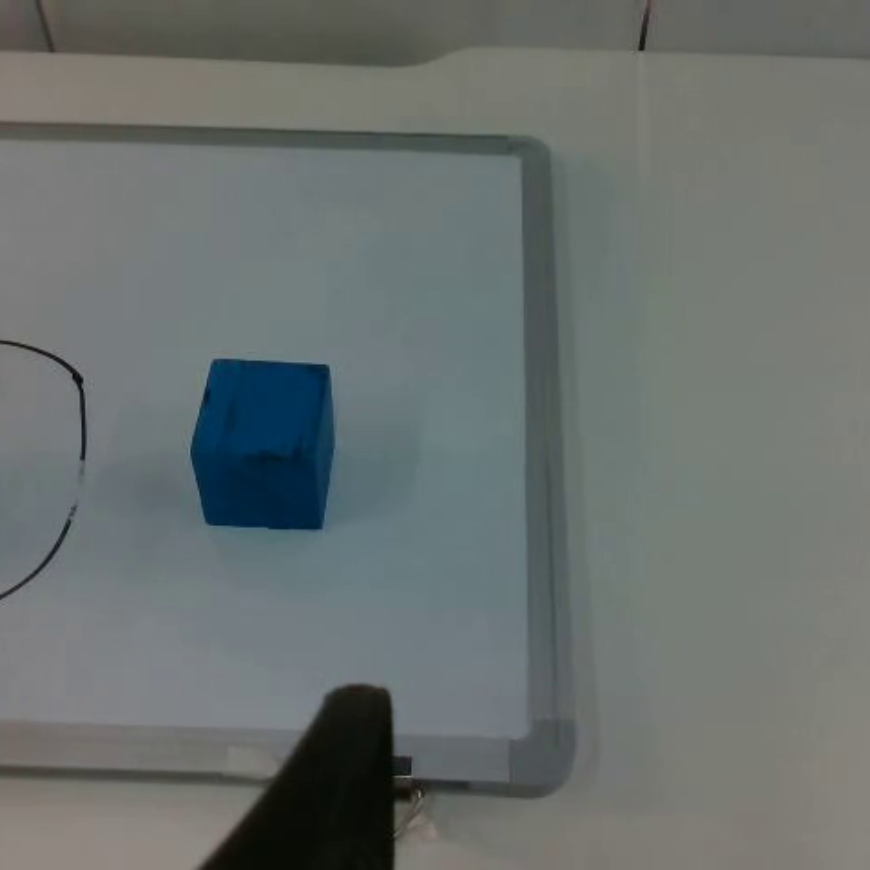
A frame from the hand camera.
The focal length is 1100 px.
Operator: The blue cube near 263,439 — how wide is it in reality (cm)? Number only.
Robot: 5.7
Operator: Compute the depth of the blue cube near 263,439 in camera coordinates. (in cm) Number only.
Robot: 42.7
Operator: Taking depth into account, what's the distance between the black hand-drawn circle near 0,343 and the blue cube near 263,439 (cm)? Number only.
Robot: 18.5
